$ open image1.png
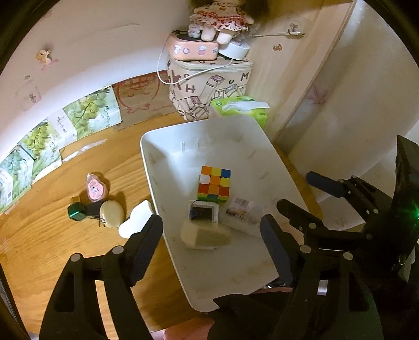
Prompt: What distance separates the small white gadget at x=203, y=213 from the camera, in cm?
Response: 28.6 centimeters.

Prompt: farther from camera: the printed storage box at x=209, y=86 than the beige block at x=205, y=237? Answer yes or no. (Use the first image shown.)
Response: Yes.

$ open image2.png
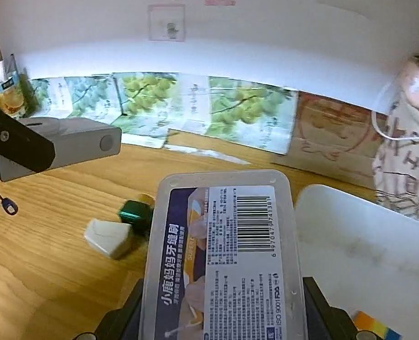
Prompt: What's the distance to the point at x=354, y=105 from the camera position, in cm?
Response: 42.0 centimeters.

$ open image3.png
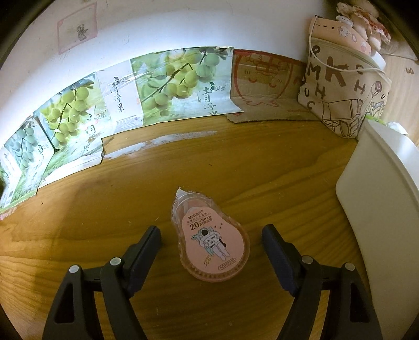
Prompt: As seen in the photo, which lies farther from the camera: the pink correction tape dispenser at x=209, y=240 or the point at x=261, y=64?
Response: The point at x=261, y=64.

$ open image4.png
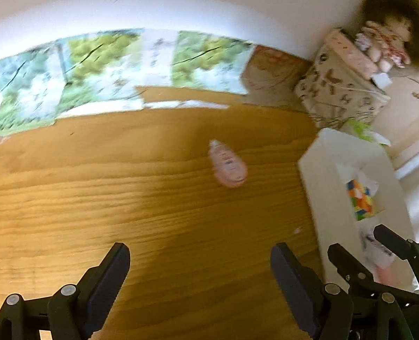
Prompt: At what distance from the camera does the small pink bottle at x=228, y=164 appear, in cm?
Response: 30.0 centimeters.

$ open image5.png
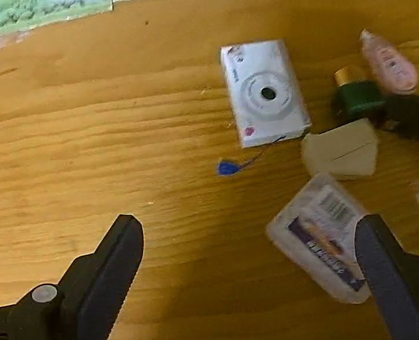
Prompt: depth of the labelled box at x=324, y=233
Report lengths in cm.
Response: 23.3 centimeters.

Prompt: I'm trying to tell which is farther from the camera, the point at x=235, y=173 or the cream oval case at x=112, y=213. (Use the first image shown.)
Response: The point at x=235, y=173.

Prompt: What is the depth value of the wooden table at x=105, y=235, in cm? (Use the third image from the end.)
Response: 11.6 centimeters.

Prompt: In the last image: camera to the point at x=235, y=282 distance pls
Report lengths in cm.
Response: 25.7 centimeters.

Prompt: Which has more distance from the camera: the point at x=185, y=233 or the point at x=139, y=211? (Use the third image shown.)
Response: The point at x=139, y=211.

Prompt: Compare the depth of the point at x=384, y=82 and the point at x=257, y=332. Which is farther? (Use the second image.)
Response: The point at x=384, y=82.

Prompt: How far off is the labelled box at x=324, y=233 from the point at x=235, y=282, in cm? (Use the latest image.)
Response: 7.5 centimeters.

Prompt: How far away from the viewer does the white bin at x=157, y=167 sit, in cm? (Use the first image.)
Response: 33.8 centimeters.

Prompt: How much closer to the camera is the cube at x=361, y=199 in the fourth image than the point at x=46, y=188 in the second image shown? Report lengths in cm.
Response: 13.6 centimeters.

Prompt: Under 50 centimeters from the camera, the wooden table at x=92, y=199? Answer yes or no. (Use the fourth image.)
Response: Yes.

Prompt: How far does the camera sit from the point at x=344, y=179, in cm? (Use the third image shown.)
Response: 12.1 centimeters.

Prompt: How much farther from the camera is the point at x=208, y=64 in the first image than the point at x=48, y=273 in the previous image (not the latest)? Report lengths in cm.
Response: 12.3 centimeters.

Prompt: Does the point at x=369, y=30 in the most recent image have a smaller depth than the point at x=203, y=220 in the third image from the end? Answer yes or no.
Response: No.

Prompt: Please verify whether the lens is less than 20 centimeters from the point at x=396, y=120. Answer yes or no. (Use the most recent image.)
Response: No.

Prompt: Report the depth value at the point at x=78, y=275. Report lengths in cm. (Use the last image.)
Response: 8.7 centimeters.

